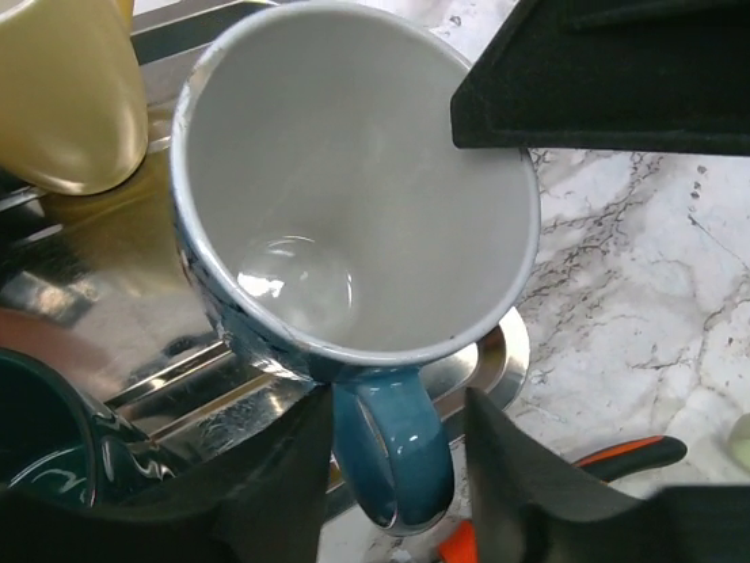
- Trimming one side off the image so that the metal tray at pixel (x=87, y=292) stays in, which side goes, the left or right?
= right
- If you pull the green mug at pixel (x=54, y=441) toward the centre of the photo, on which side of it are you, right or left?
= right
